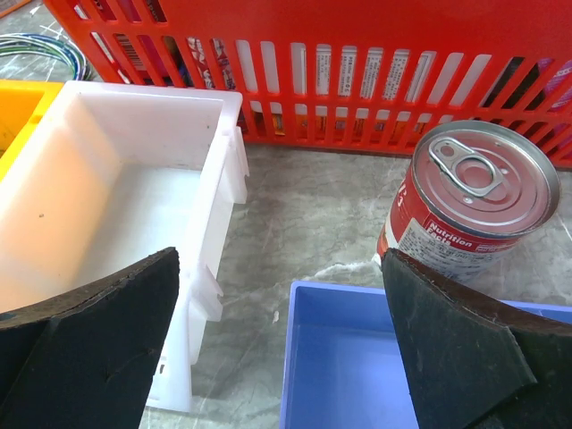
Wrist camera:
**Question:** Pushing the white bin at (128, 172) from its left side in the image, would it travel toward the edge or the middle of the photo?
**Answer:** The middle.

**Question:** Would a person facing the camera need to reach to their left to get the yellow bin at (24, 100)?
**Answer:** No.

